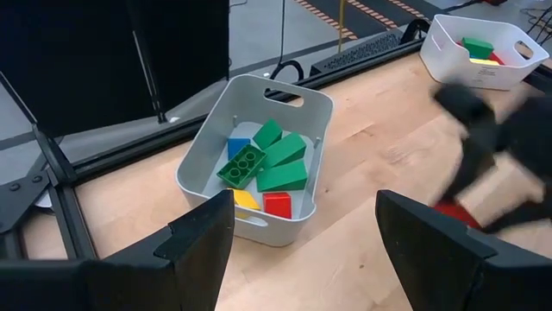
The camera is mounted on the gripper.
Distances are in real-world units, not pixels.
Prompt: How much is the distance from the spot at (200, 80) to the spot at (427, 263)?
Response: Approx. 174.3 cm

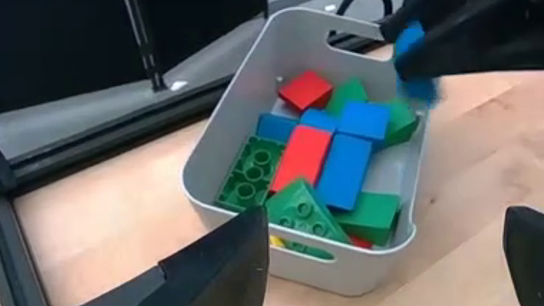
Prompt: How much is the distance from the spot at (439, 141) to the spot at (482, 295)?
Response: Approx. 13.9 cm

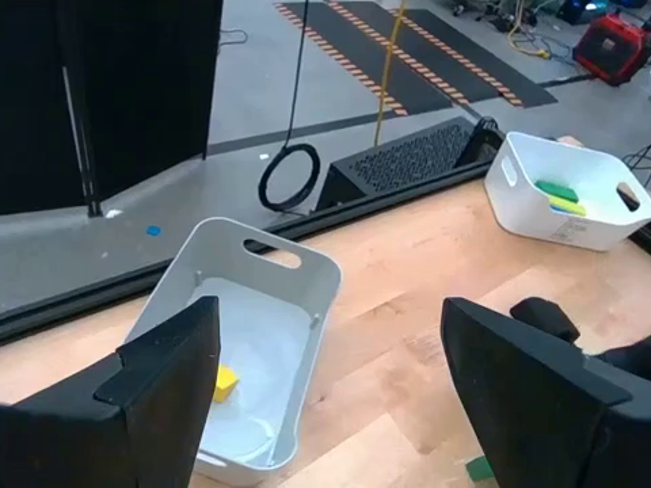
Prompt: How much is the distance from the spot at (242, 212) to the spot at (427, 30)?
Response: Approx. 278.6 cm

